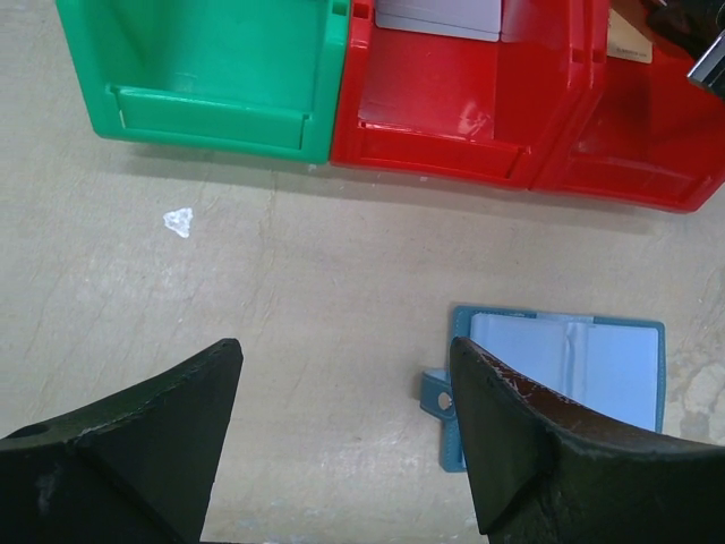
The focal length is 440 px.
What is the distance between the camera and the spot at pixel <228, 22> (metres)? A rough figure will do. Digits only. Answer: 0.27
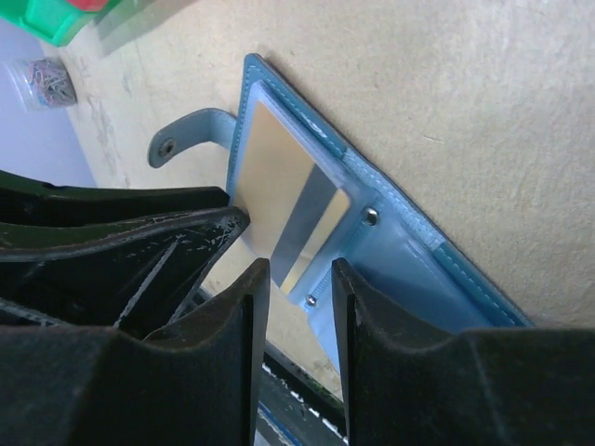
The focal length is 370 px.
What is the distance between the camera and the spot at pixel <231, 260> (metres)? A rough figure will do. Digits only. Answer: 0.26
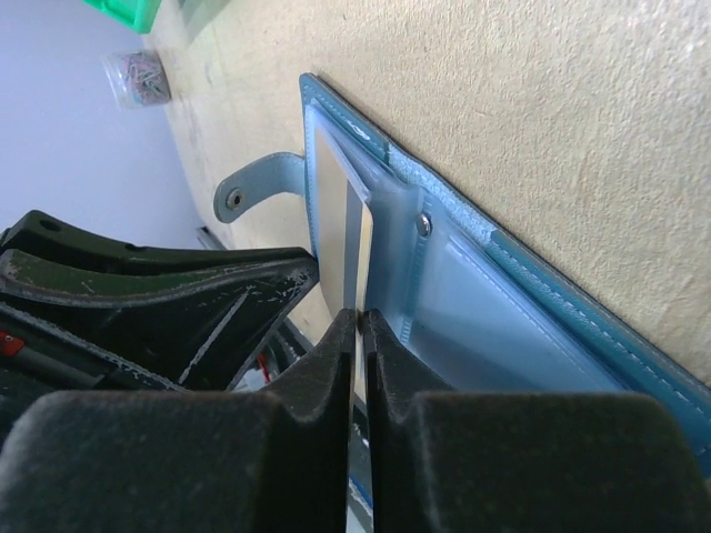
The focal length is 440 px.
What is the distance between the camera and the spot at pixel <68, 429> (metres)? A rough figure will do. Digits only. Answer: 0.03
